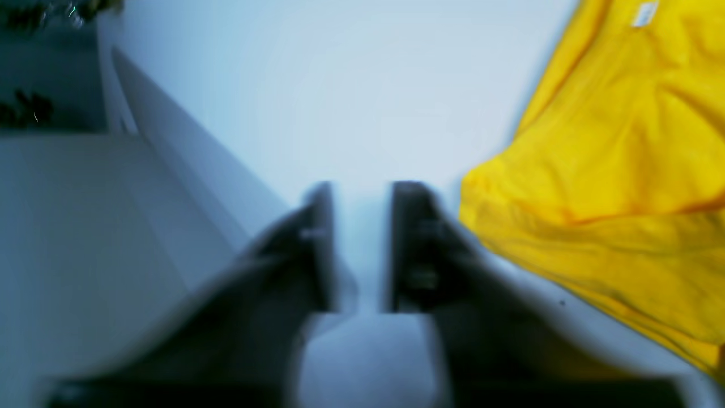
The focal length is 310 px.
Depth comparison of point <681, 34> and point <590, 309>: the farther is point <590, 309>.
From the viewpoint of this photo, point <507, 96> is 18.6 cm away.
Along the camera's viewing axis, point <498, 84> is 18.7 cm out.
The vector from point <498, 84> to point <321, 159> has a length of 19.3 cm.
